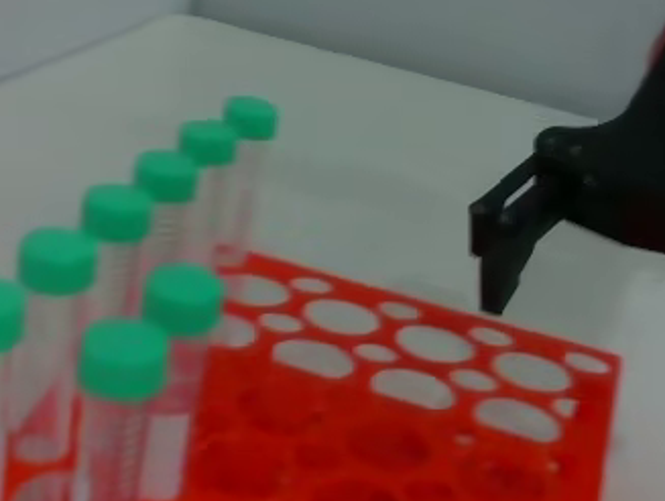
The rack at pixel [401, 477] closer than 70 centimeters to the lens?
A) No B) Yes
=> B
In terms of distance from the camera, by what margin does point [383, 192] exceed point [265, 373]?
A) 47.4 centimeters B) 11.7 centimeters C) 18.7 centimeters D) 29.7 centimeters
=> D
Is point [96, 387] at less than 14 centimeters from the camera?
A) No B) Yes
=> A
